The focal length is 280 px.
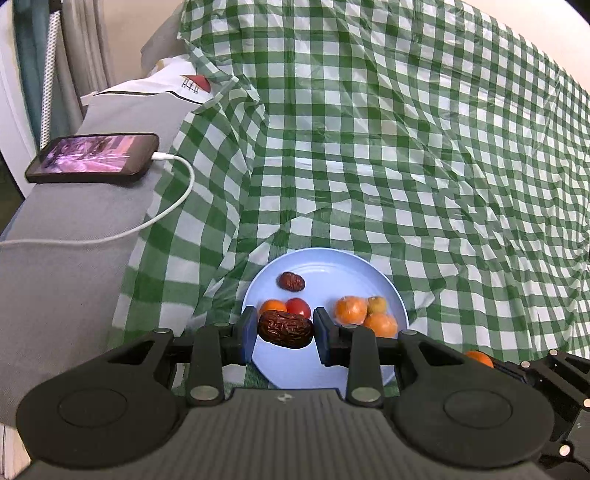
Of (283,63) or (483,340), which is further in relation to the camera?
(283,63)

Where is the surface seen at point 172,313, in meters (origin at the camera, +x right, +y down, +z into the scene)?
(-0.096, 0.056, 0.211)

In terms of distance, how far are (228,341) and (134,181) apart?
0.669 feet

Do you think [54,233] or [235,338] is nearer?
[235,338]

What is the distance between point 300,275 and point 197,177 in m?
0.18

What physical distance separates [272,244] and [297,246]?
3.6 centimetres

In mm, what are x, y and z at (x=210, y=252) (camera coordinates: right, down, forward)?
(-85, 6, 296)

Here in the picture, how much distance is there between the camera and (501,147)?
52.0 centimetres

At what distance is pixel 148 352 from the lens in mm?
81

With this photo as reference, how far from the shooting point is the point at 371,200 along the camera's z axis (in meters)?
0.47

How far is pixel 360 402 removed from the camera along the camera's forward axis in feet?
0.18

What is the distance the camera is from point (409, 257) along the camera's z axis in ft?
1.30

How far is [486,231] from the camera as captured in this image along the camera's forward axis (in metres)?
0.44

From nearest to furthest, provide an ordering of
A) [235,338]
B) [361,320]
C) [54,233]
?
1. [235,338]
2. [54,233]
3. [361,320]

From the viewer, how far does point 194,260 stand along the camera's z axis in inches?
10.67

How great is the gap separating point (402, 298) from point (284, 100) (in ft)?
1.46

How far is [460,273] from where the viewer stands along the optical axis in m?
0.38
